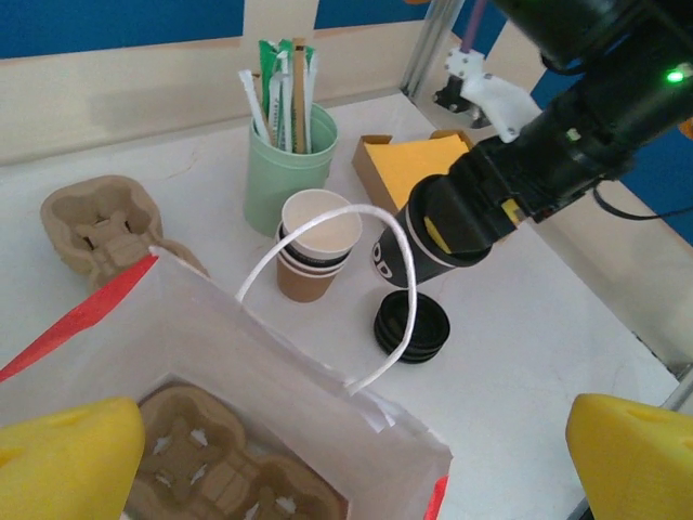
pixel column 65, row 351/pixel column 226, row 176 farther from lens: pixel column 226, row 176
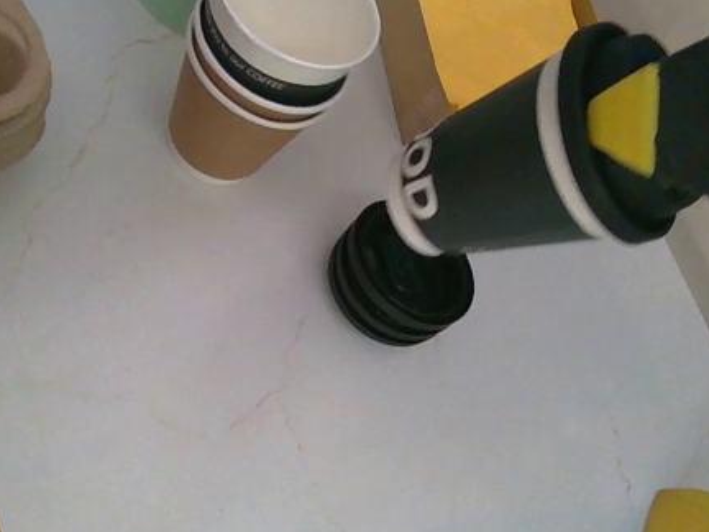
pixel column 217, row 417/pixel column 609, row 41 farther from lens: pixel column 217, row 417
